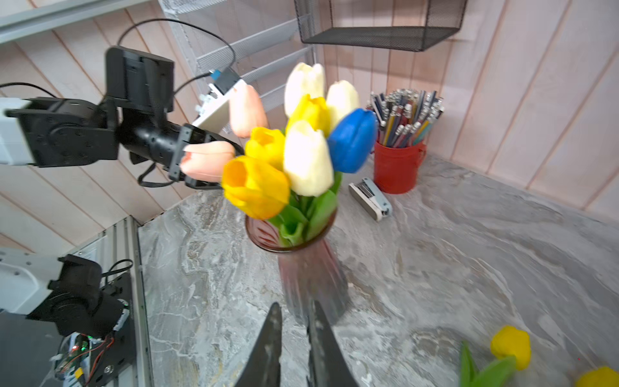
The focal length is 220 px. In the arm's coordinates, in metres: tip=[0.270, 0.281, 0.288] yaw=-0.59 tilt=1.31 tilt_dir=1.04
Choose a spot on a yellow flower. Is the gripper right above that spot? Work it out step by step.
Yellow flower: pixel (256, 186)
Going straight down, the gripper lands: below the picture
Error right in the picture ≈ -0.017 m
Error up in the picture ≈ 0.054 m
Picture right, in the arm's axes = (cos(yaw), sin(yaw)) = (cos(-0.59), sin(-0.59)) = (0.831, -0.556)
Picture up, in the arm's axes = (-sin(yaw), cos(yaw)) = (0.556, 0.831)
Move = error right × picture right + error up × picture up = -0.017 × (0.831, -0.556) + 0.054 × (0.556, 0.831) = (0.016, 0.054) m
New position = tip + move = (0.270, 0.281) + (0.016, 0.054) = (0.286, 0.335) m
Distance to move = √(0.016² + 0.054²) = 0.056 m
Lined up (within 0.02 m)? 0.056 ≥ 0.02, so no
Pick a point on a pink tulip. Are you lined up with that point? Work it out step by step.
Pink tulip: pixel (207, 156)
Going straight down, the gripper lands: below the picture
Error right in the picture ≈ -0.087 m
Error up in the picture ≈ 0.138 m
Picture right, in the arm's axes = (cos(yaw), sin(yaw)) = (cos(-0.59), sin(-0.59)) = (0.831, -0.556)
Picture up, in the arm's axes = (-sin(yaw), cos(yaw)) = (0.556, 0.831)
Move = error right × picture right + error up × picture up = -0.087 × (0.831, -0.556) + 0.138 × (0.556, 0.831) = (0.004, 0.163) m
New position = tip + move = (0.270, 0.281) + (0.004, 0.163) = (0.274, 0.444) m
Distance to move = √(0.004² + 0.163²) = 0.163 m
Lined up (within 0.02 m)? 0.163 ≥ 0.02, so no
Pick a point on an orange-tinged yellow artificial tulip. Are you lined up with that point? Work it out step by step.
Orange-tinged yellow artificial tulip: pixel (312, 110)
Going straight down, the gripper lands: below the picture
Error right in the picture ≈ 0.018 m
Error up in the picture ≈ 0.117 m
Picture right, in the arm's axes = (cos(yaw), sin(yaw)) = (cos(-0.59), sin(-0.59)) = (0.831, -0.556)
Picture up, in the arm's axes = (-sin(yaw), cos(yaw)) = (0.556, 0.831)
Move = error right × picture right + error up × picture up = 0.018 × (0.831, -0.556) + 0.117 × (0.556, 0.831) = (0.080, 0.087) m
New position = tip + move = (0.270, 0.281) + (0.080, 0.087) = (0.350, 0.368) m
Distance to move = √(0.080² + 0.087²) = 0.118 m
Lined up (within 0.02 m)? 0.118 ≥ 0.02, so no
